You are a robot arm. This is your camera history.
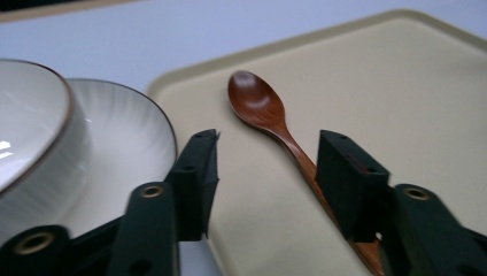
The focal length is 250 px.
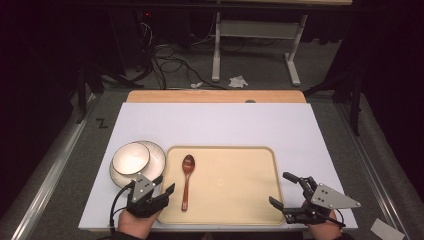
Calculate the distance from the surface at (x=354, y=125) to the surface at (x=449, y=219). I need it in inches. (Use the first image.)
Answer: 7.8
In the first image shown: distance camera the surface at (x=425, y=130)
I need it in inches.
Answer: 9.7
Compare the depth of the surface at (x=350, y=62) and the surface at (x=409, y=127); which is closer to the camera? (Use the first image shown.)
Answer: surface at (x=409, y=127)
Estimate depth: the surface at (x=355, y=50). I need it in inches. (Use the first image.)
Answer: 12.0
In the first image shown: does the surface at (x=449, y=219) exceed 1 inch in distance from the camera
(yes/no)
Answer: Yes.
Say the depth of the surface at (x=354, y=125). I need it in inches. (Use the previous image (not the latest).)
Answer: 9.7
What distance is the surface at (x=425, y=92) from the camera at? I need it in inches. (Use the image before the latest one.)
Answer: 10.6
